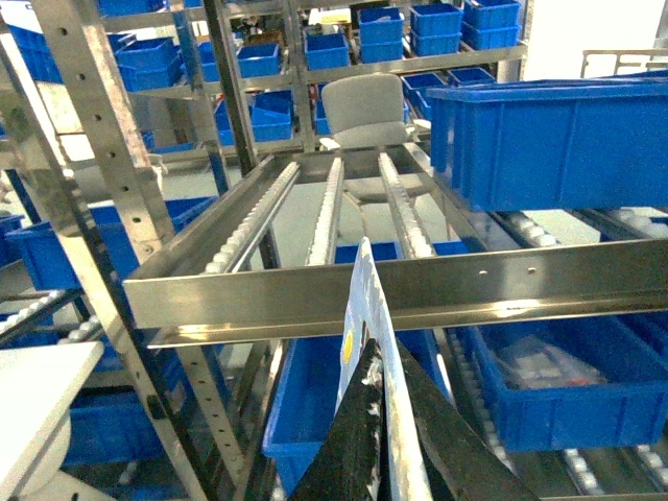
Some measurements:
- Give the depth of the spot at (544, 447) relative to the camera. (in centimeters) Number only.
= 90.4
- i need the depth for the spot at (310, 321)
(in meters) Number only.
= 0.552
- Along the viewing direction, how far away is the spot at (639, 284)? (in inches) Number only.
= 20.6
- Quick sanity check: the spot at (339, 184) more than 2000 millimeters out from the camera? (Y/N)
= N
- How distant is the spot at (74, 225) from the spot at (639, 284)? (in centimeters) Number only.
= 75.4
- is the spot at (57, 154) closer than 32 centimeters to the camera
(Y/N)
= N
